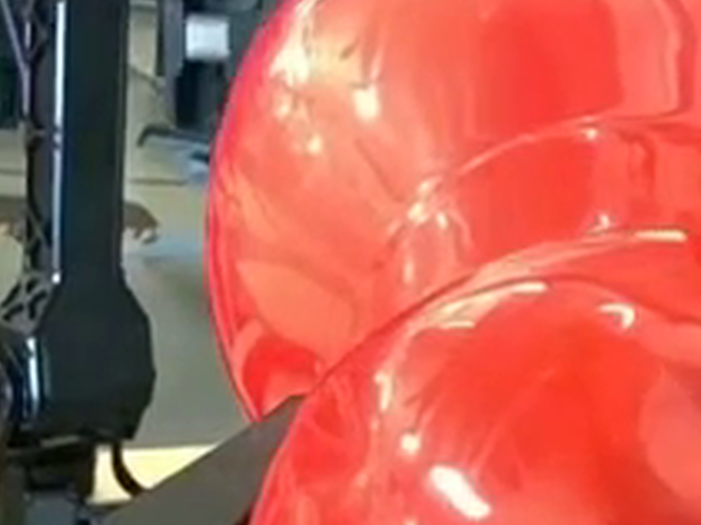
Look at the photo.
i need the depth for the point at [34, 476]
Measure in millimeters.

615 mm.

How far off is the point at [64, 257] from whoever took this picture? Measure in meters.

0.577 m.

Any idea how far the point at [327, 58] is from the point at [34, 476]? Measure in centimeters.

54.3 cm.

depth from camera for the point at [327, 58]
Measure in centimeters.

11.6 cm.

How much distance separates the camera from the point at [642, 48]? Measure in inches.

4.0 in.

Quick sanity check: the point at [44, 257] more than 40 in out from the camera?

No.

